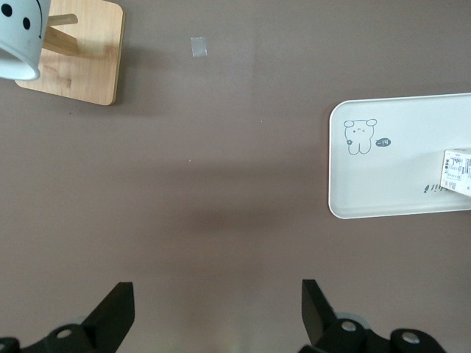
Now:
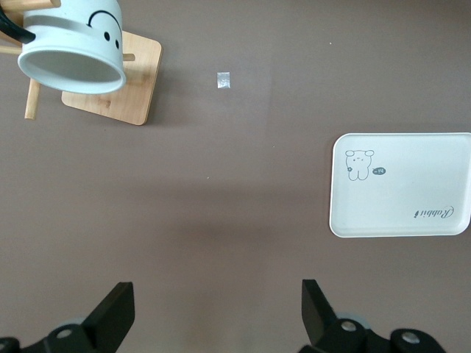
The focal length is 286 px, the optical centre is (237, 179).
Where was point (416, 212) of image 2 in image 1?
[427, 187]
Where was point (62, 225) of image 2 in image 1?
[35, 221]
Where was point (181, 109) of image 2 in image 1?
[153, 84]
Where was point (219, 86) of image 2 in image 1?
[194, 54]
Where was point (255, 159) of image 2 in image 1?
[241, 136]
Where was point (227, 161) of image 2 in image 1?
[209, 141]
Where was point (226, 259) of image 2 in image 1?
[216, 248]
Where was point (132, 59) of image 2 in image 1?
[76, 22]
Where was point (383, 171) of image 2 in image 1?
[388, 142]
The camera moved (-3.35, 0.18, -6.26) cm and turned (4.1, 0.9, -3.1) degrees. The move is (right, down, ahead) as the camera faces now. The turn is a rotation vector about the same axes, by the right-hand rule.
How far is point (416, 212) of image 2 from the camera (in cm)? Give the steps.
In image 1: (427, 187)
Lens distortion: small
With the camera's turn undone = (427, 187) rotated by (-4.1, -0.9, 3.1) degrees = (420, 217)
Shift in y = 217 − 212 = 5 px, too small to triangulate
Estimated depth ≈ 60.3 cm
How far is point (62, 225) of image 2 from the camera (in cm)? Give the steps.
In image 1: (35, 221)
Lens distortion: small
With the camera's turn undone = (35, 221) rotated by (-4.1, -0.9, 3.1) degrees = (23, 231)
Shift in x = 23 − 62 = -39 px
Pixels from centre = 23 − 237 = -214 px
Depth = (focal length × move right − pixels from centre × move ahead) ÷ shift = (286 × (-3.35) − (-214) × (-6.26)) ÷ (-39) = (-958.1 − 1339.64) ÷ (-39) = -2297.74 ÷ (-39) = 58.9 cm
